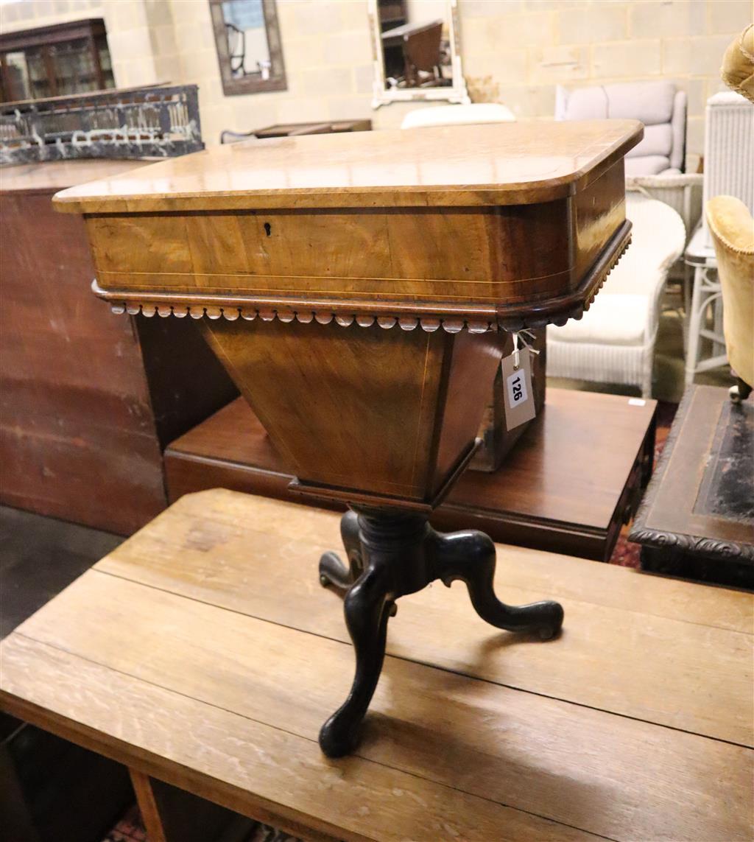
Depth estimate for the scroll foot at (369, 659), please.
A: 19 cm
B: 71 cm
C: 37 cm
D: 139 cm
D
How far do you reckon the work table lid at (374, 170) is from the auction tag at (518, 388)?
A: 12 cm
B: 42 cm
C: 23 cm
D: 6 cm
B
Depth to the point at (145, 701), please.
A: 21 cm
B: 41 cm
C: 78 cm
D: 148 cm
D
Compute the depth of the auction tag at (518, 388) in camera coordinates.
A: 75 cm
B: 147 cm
B
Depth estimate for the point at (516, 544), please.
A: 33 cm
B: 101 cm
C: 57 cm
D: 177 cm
D
